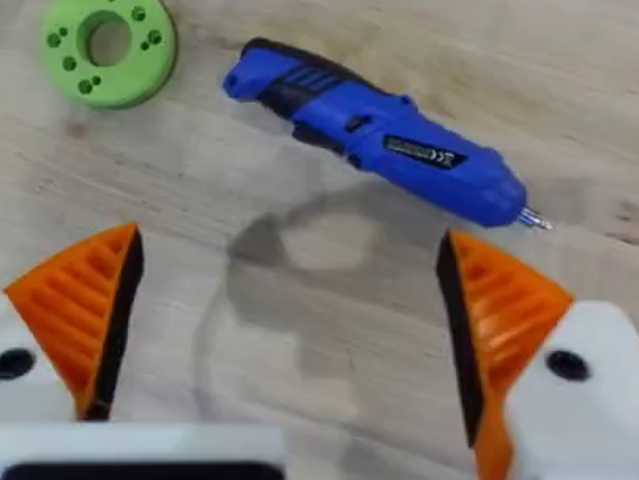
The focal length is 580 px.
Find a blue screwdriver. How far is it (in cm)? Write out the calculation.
Location: (363, 122)
Edge pixels: (237, 63), (525, 200)
Size in the image = √((525 - 237)² + (200 - 63)²) = 319 px
Physical size ≈ 19.7 cm
Depth = focal length × physical size / size in the image = 580 × 19.7 / 319 = 35.8 cm
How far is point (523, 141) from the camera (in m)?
0.389
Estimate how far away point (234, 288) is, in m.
0.400
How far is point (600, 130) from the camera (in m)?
0.386
